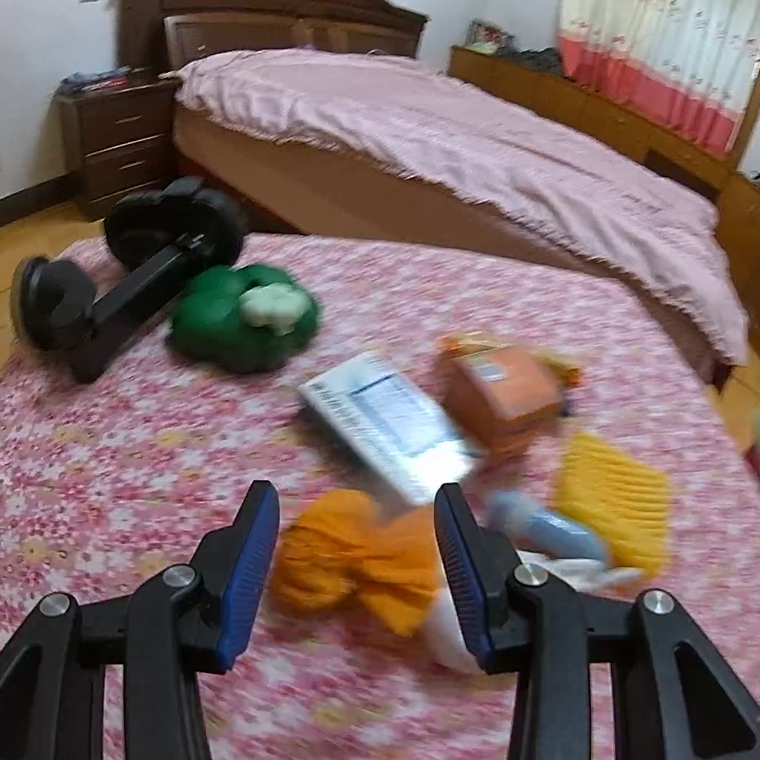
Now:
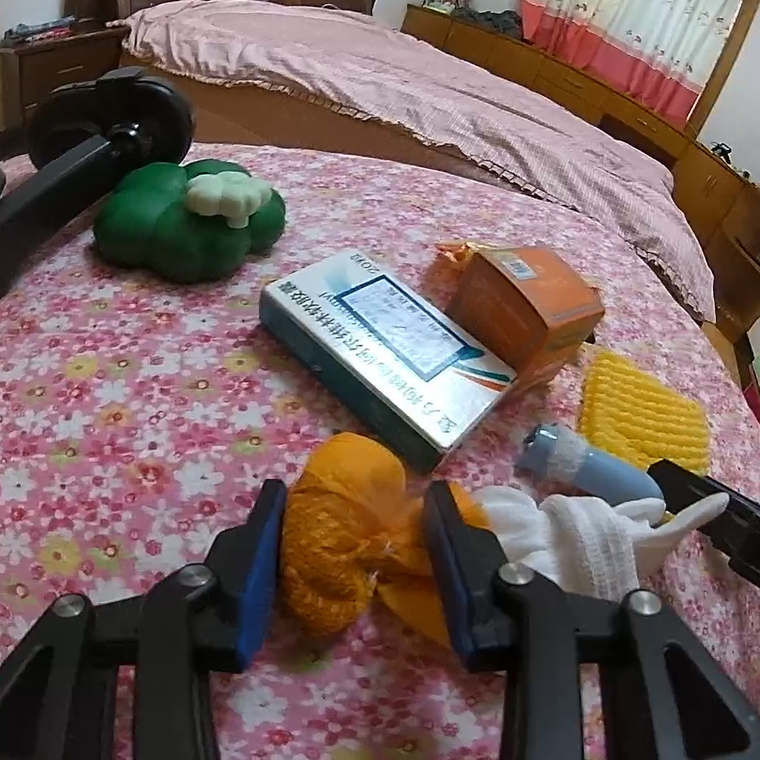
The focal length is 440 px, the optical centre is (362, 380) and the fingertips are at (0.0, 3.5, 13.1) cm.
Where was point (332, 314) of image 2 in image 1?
[347, 408]
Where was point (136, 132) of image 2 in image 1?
[199, 243]
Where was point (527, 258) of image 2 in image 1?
[502, 359]
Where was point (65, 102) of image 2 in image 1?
[136, 212]
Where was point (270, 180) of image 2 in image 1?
[311, 275]
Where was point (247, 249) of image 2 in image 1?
[290, 347]
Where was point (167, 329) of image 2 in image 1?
[232, 412]
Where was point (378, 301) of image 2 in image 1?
[382, 397]
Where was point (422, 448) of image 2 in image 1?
[401, 506]
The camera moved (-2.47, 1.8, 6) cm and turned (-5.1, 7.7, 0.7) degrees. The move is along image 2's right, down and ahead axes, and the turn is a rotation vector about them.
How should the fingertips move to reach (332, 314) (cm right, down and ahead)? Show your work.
Match in image 1: (347, 408)
Lens distortion: small
With the camera's turn undone = (347, 408) rotated by (5.1, -7.7, -0.7) degrees = (287, 369)
Shift in y = 369 - 314 = 55 px
Pixels from centre = 369 - 380 = -11 px
Depth = (focal length · move down - pixels from centre · move ahead) / shift = (440 · 1.8 - (-11) · 6) / 55 = (792 - (-66)) / 55 = 858 / 55 = 15.6 cm
Right of the camera = (x - centre x) · depth / focal length = (332 - 362) · 15.6 / 440 = -1.1 cm
Down from the camera = (y - centre y) · depth / focal length = (314 - 380) · 15.6 / 440 = -2.3 cm
From the fingertips = (right, down, depth) - fingertips = (-1.1, -2.3, 15.6) - (0.0, 3.5, 13.1) = (-1.1, -5.8, 2.5) cm
If I closed now, would that point be between the fingertips? no
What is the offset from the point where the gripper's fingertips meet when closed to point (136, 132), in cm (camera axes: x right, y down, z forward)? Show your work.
Match in image 1: (199, 243)
Lens distortion: too large to triangulate
Depth ≈ 18.1 cm
Right of the camera ≈ -11.8 cm
Down from the camera ≈ -12.9 cm
From the fingertips = (right, down, depth) - fingertips = (-11.8, -12.9, 18.1) - (0.0, 3.5, 13.1) = (-11.8, -16.4, 5.0) cm
If I closed now, would that point be between the fingertips? no
